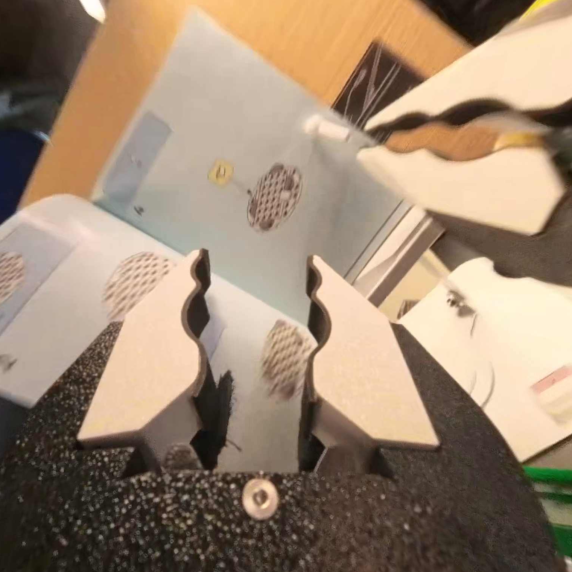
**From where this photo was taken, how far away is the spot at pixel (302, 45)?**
176 mm

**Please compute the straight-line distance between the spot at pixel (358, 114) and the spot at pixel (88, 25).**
5147 mm

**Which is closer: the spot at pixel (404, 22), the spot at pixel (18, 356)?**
The spot at pixel (18, 356)

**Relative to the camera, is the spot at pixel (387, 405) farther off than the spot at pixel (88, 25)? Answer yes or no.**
No

